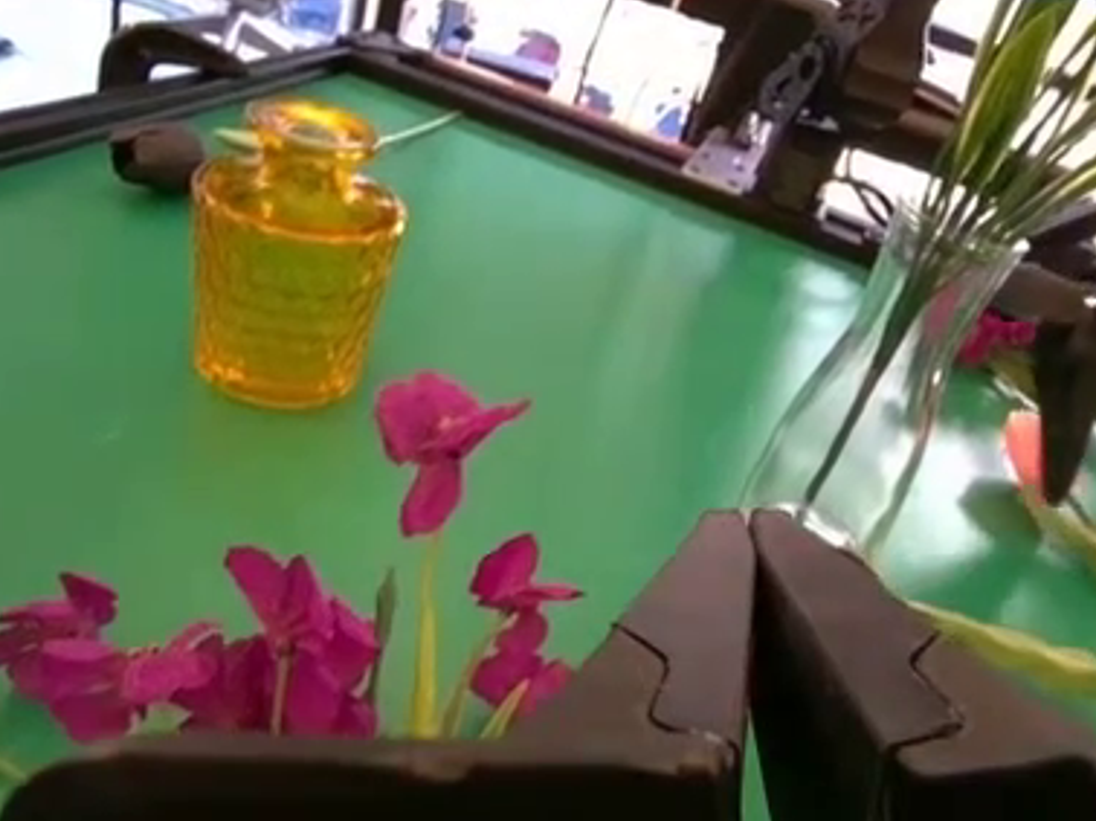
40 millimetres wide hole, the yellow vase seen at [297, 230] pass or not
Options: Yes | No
No

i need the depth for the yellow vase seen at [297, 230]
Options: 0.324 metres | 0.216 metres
0.324 metres

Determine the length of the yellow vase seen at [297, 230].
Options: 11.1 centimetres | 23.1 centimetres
11.1 centimetres

